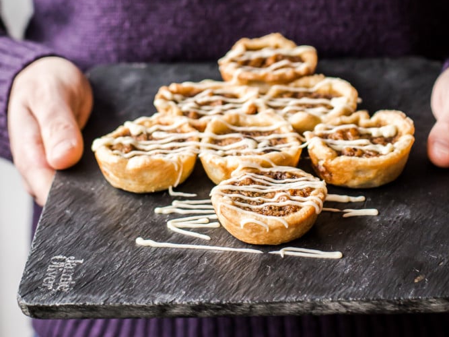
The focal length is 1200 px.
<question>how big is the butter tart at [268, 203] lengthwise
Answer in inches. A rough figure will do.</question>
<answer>Best guess, 3 inches.</answer>
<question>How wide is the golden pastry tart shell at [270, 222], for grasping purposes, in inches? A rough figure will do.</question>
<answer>roughly 3 inches</answer>
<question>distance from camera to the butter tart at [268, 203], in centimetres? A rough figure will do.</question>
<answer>About 82 centimetres.</answer>
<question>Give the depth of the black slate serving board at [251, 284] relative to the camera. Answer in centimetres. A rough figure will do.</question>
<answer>That's 76 centimetres.</answer>
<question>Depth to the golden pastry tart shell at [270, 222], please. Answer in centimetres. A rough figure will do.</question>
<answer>The golden pastry tart shell at [270, 222] sits about 78 centimetres away.</answer>
